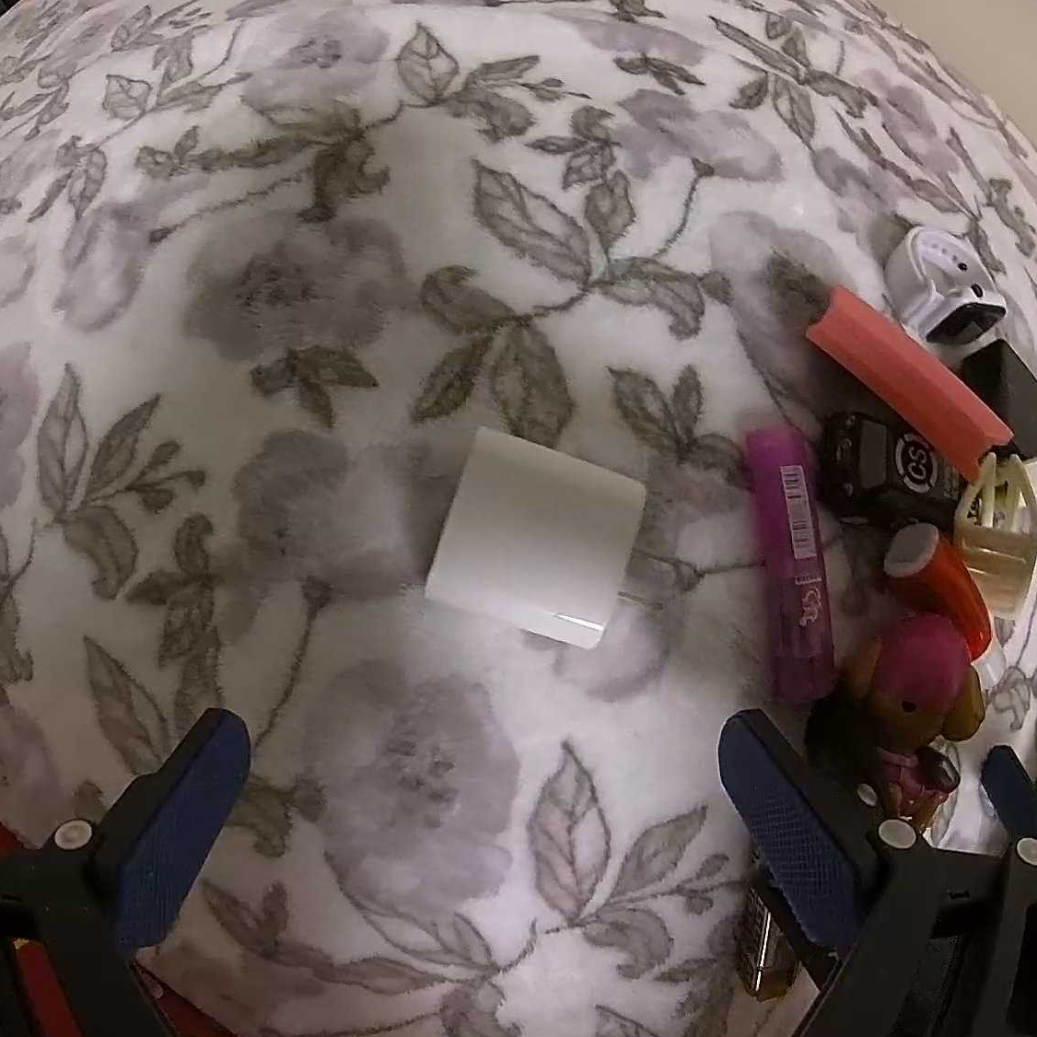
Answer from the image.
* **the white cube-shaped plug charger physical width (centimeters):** 4
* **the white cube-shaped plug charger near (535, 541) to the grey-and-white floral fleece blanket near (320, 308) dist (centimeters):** 10
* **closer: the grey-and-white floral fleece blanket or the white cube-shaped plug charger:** white cube-shaped plug charger
